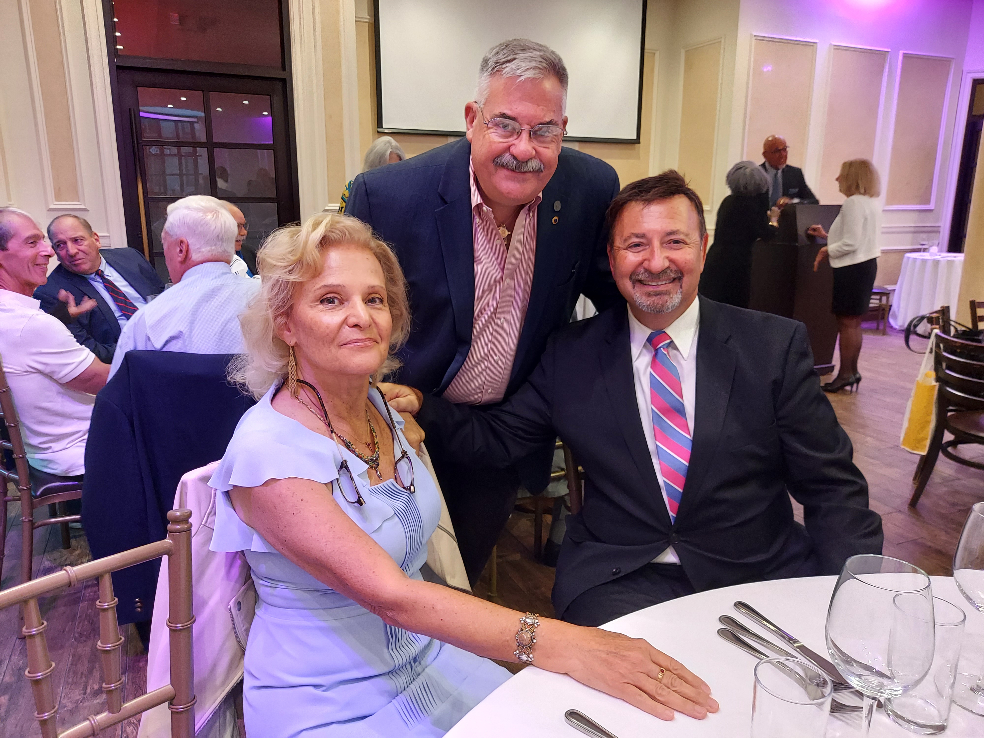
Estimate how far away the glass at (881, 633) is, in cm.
67.9
